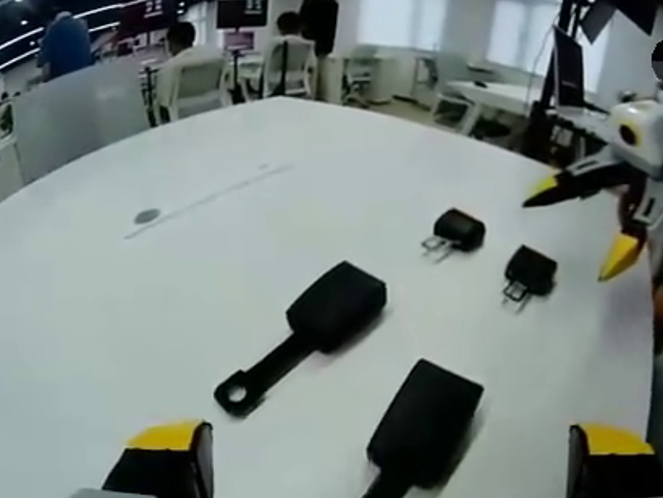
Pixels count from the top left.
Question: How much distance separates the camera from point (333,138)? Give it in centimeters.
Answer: 67.8 centimeters.

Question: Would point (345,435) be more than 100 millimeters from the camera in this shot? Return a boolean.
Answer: True

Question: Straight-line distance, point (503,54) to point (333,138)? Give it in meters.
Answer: 3.767 meters.

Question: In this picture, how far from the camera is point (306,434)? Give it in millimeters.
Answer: 194 millimeters.

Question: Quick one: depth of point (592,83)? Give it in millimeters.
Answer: 2502 millimeters.

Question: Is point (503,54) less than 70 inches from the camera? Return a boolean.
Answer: False

